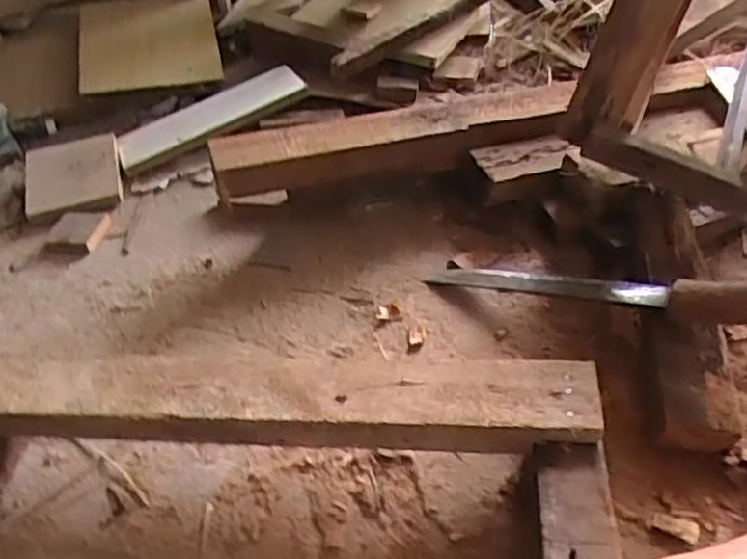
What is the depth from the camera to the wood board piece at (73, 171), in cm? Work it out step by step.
Opposite edges: (24, 187), (119, 168)
Actual size across the view ≈ 12.3 cm
Apparent size = √((119 − 24)² + (187 − 168)²) = 97 px
Focal length ≈ 690 px
Distance = focal length × actual size ÷ apparent size = 690 × 12.3 ÷ 97 = 87.5 cm
